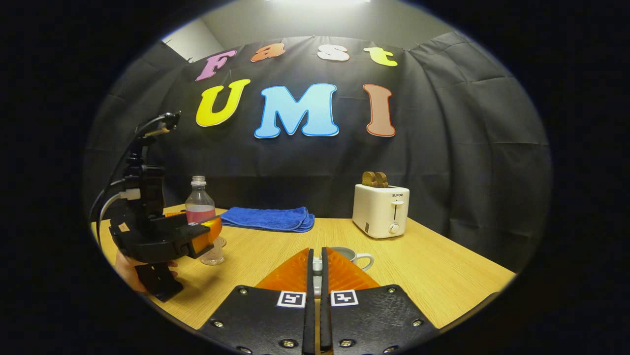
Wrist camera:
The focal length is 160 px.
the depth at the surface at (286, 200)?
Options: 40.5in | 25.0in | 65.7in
25.0in
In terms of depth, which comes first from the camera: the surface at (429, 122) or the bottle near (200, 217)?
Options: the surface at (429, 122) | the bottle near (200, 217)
the bottle near (200, 217)
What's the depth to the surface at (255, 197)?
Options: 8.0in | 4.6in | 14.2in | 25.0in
25.0in
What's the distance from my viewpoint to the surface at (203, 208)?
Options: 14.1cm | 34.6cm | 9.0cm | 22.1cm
22.1cm
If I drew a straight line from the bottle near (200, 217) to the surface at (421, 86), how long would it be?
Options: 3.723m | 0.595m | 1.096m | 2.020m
1.096m
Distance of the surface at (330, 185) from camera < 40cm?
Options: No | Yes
No
